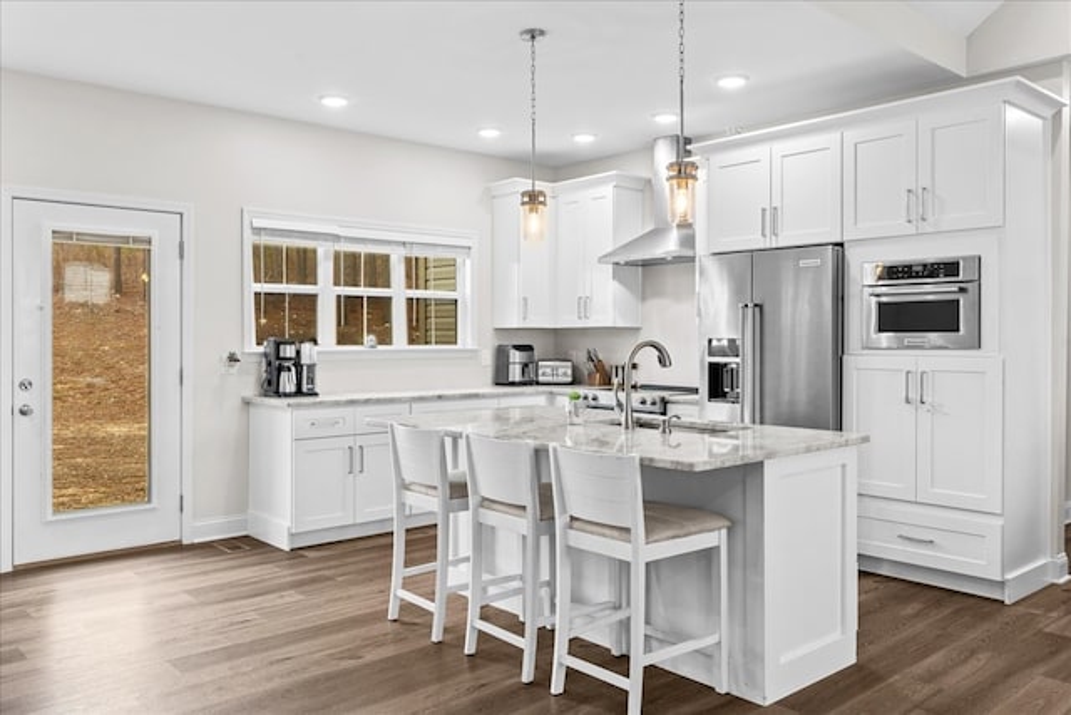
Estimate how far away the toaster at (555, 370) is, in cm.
695.7
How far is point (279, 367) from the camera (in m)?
5.488
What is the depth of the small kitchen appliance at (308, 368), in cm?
557.4
